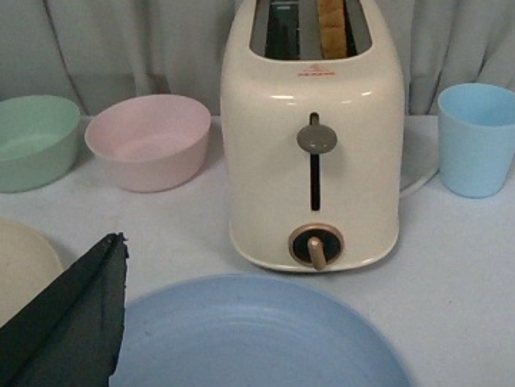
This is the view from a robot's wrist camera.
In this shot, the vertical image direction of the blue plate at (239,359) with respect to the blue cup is down.
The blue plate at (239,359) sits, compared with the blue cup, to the left in the photo.
